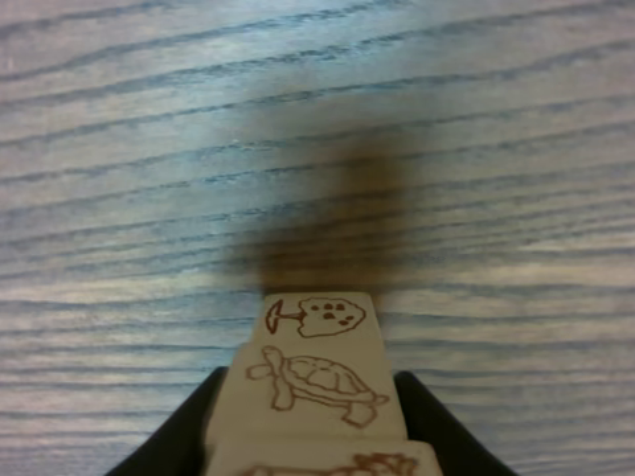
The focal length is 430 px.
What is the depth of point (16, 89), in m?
0.106
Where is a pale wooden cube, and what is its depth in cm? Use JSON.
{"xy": [244, 456], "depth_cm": 5.8}
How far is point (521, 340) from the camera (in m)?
0.124
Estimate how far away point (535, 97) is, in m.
0.108
